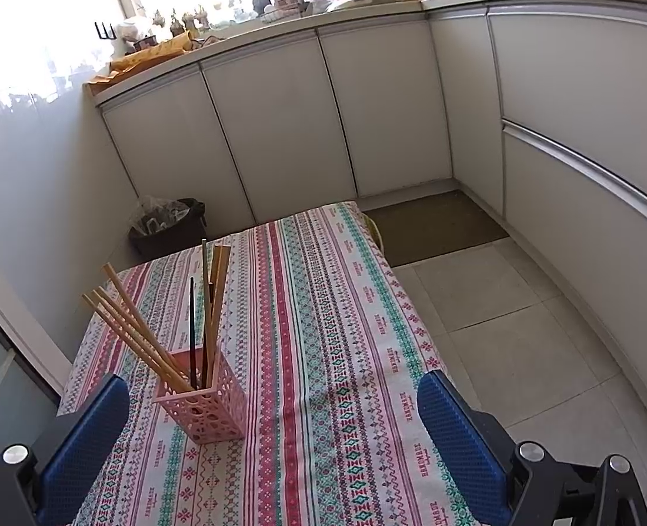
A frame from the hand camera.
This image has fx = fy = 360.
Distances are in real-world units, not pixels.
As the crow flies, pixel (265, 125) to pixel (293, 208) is 33.5 cm.
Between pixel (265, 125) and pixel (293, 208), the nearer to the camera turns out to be pixel (265, 125).
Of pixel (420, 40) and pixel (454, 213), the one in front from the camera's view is pixel (420, 40).
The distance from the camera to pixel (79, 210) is 84.5 cm.
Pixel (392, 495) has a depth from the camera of 29.9 cm.
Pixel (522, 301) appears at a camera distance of 87.5 cm.
